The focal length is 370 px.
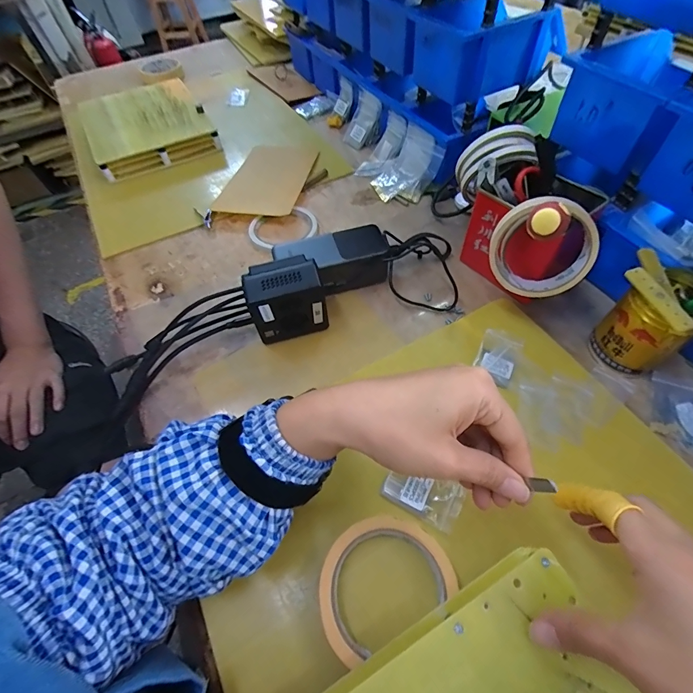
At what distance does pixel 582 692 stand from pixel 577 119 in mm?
471

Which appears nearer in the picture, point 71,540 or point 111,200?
point 71,540

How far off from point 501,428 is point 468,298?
249 millimetres

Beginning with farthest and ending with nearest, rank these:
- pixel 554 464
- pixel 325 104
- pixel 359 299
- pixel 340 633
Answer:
1. pixel 325 104
2. pixel 359 299
3. pixel 554 464
4. pixel 340 633

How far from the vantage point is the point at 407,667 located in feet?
0.69

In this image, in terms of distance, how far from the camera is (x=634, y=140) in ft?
1.11

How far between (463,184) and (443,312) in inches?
6.10

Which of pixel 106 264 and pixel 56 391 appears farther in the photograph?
pixel 56 391

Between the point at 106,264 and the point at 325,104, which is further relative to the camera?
the point at 325,104

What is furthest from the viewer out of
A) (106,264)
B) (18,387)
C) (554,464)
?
(18,387)

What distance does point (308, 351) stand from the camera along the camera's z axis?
41.1cm

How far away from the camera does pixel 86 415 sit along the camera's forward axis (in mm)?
553

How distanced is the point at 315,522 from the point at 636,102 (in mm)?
461

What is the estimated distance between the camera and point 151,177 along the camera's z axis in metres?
0.61

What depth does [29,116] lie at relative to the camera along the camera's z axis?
164.3 centimetres

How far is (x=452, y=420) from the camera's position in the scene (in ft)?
0.64

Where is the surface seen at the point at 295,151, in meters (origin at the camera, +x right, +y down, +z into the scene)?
(-0.083, -0.317, 0.594)

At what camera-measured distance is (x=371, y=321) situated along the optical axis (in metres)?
0.42

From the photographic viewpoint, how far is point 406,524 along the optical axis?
28.3 cm

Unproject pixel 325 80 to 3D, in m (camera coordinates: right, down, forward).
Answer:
(-0.042, -0.529, 0.729)

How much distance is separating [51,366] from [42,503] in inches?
17.46

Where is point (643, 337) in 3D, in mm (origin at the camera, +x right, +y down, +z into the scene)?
(261, -8, 321)

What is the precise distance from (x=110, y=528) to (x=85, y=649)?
0.192ft
